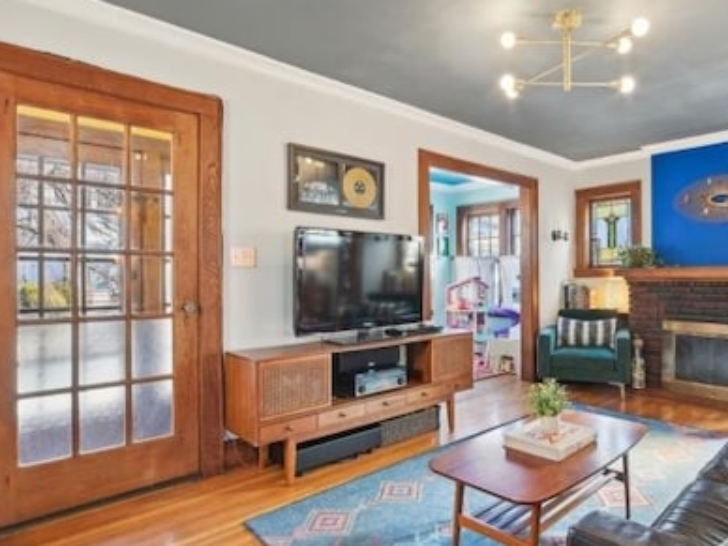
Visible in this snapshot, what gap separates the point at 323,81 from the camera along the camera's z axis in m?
3.56

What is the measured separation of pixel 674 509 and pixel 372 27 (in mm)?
2586

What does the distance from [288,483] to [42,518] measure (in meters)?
1.08

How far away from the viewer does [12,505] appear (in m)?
2.60

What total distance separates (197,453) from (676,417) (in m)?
3.42

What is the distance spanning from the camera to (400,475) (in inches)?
114

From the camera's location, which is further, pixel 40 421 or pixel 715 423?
pixel 715 423

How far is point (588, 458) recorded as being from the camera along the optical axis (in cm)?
195

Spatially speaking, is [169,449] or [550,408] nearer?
[550,408]

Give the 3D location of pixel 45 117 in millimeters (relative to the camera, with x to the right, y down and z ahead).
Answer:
(-1435, -718, 2736)

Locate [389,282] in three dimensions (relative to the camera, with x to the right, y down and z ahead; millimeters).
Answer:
(199, 68, 3602)

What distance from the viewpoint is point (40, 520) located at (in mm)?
2647

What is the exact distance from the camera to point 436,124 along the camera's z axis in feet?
14.0

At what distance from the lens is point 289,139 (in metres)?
3.46

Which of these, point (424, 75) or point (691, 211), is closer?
point (424, 75)

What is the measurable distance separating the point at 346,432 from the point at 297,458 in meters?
0.38

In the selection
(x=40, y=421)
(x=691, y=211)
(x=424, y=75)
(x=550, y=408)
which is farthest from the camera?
(x=691, y=211)

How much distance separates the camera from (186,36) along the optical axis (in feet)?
9.95

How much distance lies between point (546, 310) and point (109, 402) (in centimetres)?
409

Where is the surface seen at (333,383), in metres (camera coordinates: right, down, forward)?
(-0.17, 0.69, 3.29)

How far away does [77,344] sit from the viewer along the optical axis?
2.78m

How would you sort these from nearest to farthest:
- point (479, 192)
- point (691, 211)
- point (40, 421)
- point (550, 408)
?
point (550, 408) < point (40, 421) < point (691, 211) < point (479, 192)

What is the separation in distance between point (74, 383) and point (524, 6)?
2816 mm
